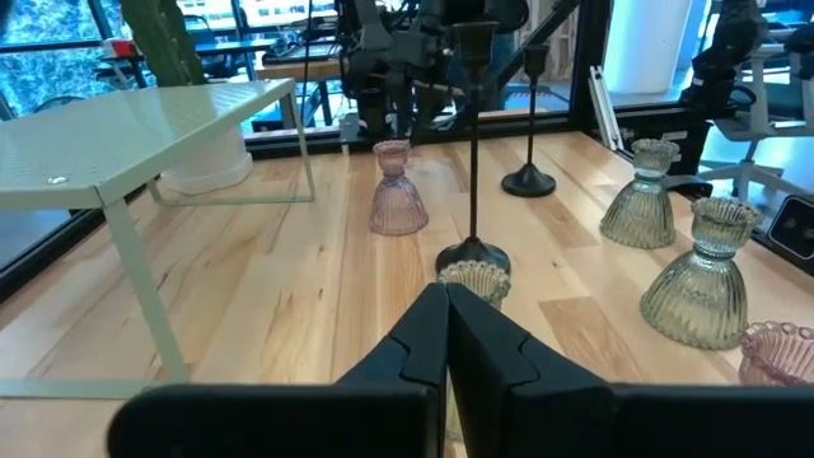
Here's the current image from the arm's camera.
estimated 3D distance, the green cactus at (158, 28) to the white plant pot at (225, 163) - 0.19 metres
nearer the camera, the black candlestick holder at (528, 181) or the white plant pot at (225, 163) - the black candlestick holder
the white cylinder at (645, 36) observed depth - 3.42 metres
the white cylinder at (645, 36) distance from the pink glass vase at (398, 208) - 3.92 metres
